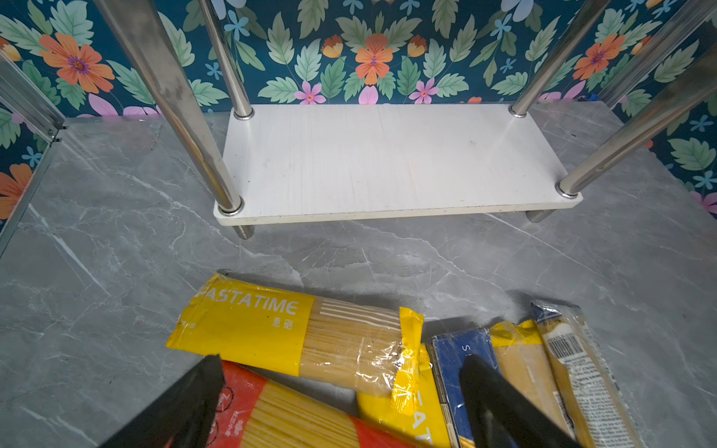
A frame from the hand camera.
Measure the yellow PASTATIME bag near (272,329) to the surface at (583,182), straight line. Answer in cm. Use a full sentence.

The surface at (583,182) lies at a distance from the yellow PASTATIME bag near (272,329) of about 42.7 centimeters.

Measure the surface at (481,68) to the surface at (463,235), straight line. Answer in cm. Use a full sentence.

The surface at (463,235) lies at a distance from the surface at (481,68) of about 35.9 centimeters.

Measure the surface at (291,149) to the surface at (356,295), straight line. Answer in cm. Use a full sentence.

The surface at (356,295) lies at a distance from the surface at (291,149) of about 21.1 centimeters.

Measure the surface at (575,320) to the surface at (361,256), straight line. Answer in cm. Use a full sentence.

The surface at (361,256) lies at a distance from the surface at (575,320) of about 26.9 centimeters.

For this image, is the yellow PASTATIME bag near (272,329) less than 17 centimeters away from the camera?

No.

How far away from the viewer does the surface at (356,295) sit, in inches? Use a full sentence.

The camera is separated from the surface at (356,295) by 13.1 inches.

